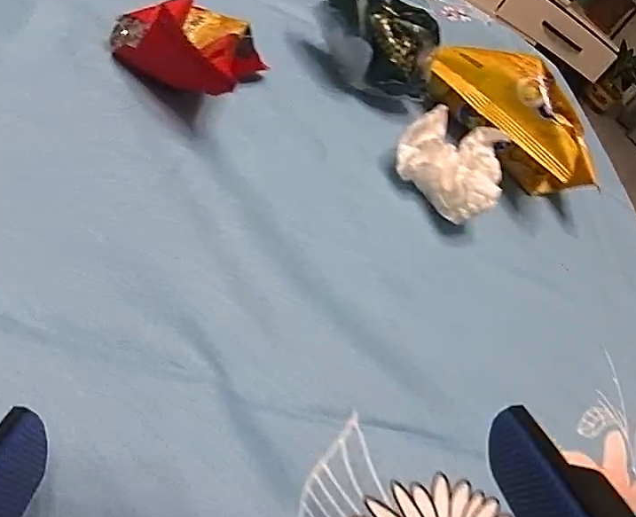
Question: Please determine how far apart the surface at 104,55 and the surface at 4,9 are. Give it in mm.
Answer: 59

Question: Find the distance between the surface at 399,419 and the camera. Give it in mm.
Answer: 188

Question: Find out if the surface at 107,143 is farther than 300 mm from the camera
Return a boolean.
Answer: false

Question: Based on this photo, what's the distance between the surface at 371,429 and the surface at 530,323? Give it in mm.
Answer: 128

